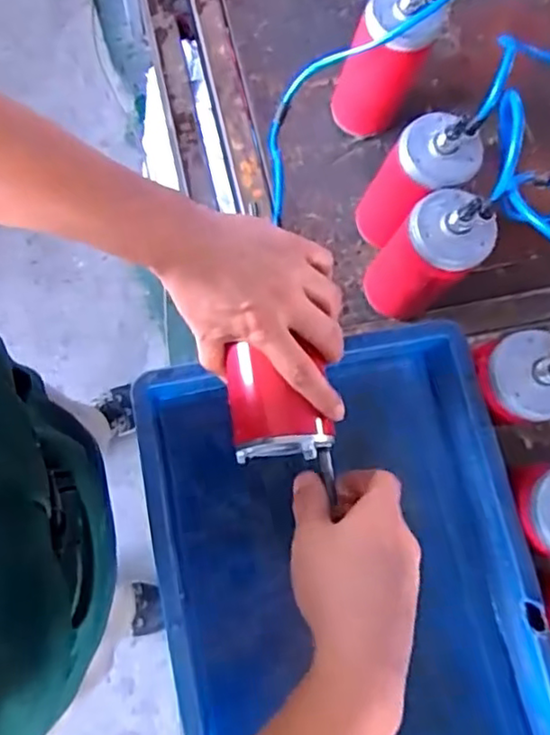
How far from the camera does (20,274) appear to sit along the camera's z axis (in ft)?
4.728

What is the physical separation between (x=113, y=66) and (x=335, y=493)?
145.7cm

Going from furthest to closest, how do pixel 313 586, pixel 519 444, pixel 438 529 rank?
pixel 519 444, pixel 438 529, pixel 313 586

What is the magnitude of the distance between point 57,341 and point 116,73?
2.412ft

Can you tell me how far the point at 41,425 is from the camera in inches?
19.99

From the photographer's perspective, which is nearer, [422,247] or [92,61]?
[422,247]

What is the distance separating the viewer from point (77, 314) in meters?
1.461

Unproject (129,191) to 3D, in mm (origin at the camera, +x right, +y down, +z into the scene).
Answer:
(-101, -122, 412)

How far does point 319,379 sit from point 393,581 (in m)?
0.141

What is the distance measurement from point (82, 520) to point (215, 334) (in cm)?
17.8

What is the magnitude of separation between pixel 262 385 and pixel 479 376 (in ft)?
0.674

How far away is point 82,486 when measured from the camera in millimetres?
490

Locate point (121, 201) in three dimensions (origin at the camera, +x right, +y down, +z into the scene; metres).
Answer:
(-0.105, -0.114, 0.408)

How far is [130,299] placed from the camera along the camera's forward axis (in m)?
1.478

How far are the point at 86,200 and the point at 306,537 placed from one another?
0.269 metres

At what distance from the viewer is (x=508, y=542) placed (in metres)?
0.556

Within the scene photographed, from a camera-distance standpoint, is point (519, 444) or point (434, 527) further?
point (519, 444)

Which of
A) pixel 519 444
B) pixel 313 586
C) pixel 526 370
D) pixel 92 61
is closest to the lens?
pixel 313 586

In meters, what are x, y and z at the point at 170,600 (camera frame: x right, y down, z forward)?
(-0.086, 0.186, 0.508)

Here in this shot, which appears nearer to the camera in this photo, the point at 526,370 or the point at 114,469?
the point at 526,370

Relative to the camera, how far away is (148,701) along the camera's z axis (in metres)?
1.331

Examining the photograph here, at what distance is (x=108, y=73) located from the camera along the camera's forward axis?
1.551 meters

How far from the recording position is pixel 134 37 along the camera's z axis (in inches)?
60.66
